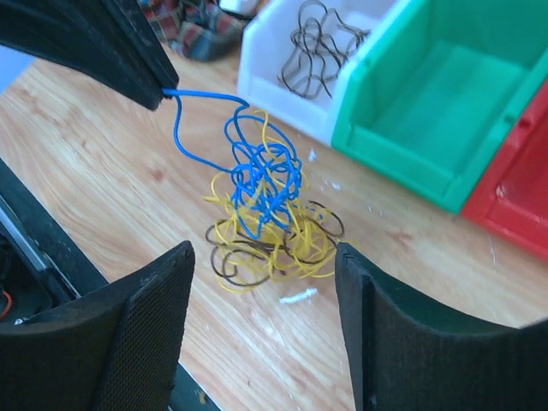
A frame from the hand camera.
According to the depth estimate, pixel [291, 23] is 370 millimetres from the camera.
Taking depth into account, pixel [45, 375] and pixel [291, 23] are 382 millimetres apart.
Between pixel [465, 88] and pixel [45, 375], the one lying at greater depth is pixel [465, 88].
